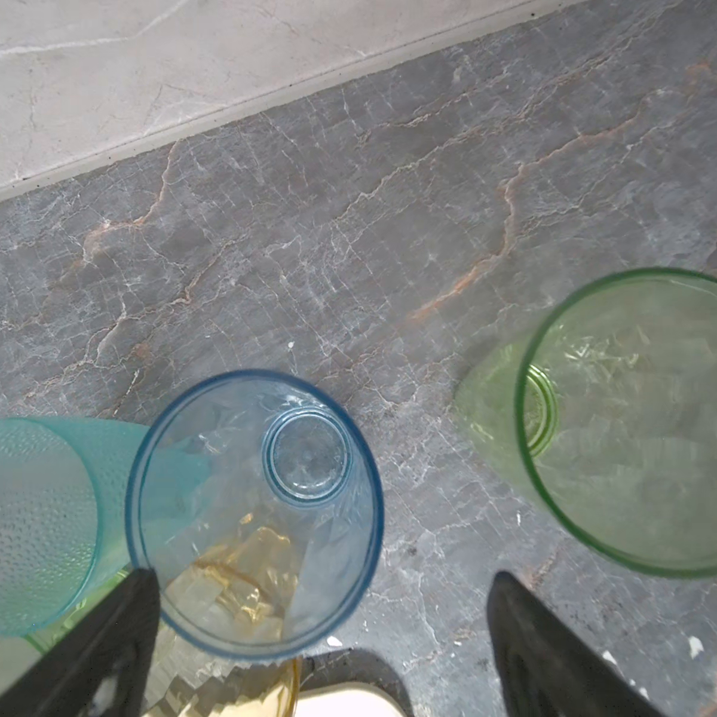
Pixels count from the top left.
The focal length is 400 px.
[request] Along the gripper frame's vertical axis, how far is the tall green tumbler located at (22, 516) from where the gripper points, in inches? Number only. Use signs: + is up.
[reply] -1.5
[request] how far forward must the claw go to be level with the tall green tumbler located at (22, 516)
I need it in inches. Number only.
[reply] 2.2
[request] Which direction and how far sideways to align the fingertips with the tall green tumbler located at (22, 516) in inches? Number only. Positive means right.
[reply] -4.9
